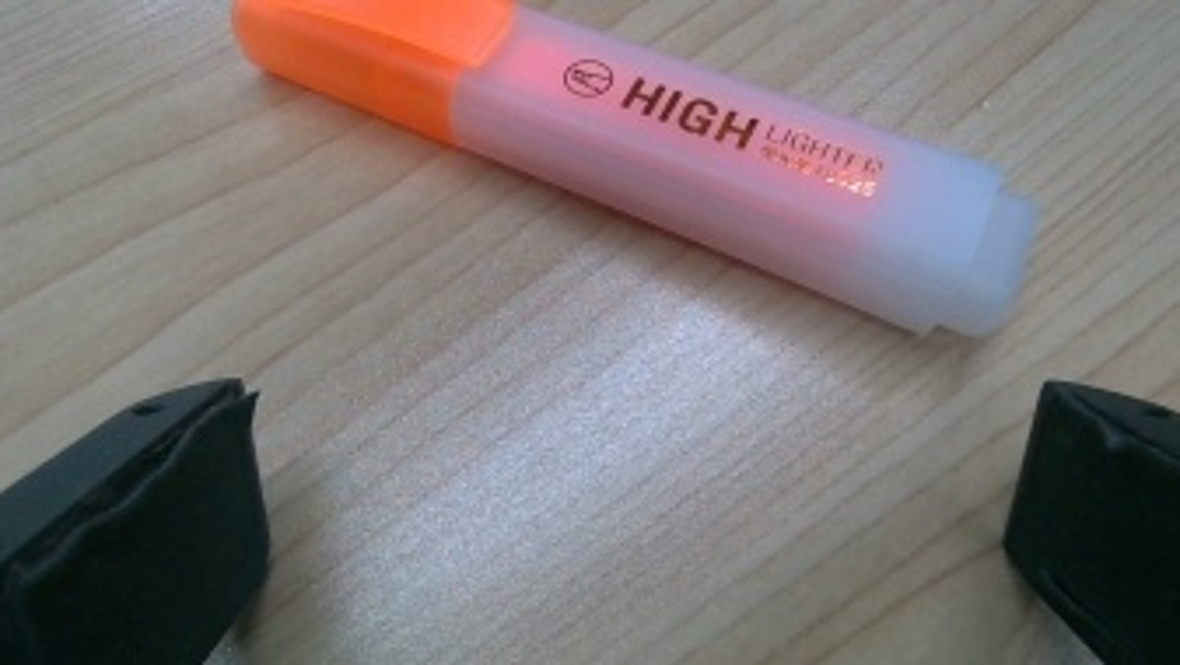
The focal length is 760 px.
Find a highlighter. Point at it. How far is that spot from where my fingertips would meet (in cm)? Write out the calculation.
Where the fingertips would meet: at (657, 463), depth ~ 11.2 cm
Highlighter: at (635, 159), depth ~ 10.4 cm
Ahead = object depth - fingertip depth = 10.4 - 11.2 = -0.8 cm
Right of the fingertips ~ -0.4 cm
Down from the fingertips ~ -4.2 cm
Distance = sqrt(ahead**2 + right**2 + down**2) = sqrt((-0.8)**2 + (-0.4)**2 + (-4.2)**2) = 4.3 cm
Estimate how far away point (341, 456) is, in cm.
9.9
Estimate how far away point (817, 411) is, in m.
0.10
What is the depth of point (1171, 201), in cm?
11.7
